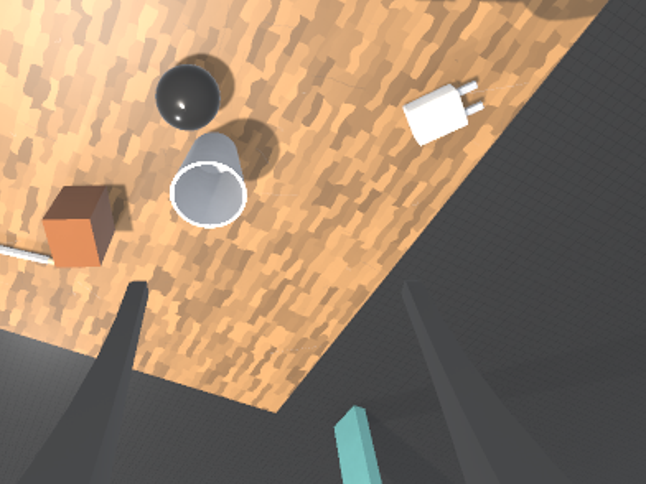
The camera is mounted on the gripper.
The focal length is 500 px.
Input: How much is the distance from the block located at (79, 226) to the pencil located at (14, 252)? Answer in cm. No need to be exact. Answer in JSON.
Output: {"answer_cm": 14}
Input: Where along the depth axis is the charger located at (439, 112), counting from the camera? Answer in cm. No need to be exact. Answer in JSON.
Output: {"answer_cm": 47}
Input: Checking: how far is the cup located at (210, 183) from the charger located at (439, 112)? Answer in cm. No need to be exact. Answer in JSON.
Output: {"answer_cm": 22}
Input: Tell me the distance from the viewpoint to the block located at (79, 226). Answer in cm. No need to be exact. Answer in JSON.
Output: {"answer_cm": 44}
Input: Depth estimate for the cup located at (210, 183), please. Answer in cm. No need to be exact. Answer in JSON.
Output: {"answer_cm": 48}
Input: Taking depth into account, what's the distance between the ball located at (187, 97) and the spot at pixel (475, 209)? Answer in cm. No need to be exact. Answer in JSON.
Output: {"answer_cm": 112}
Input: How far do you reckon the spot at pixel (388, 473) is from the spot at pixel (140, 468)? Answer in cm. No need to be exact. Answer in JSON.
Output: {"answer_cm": 98}
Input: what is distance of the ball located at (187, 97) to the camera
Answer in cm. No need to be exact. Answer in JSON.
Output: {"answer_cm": 39}
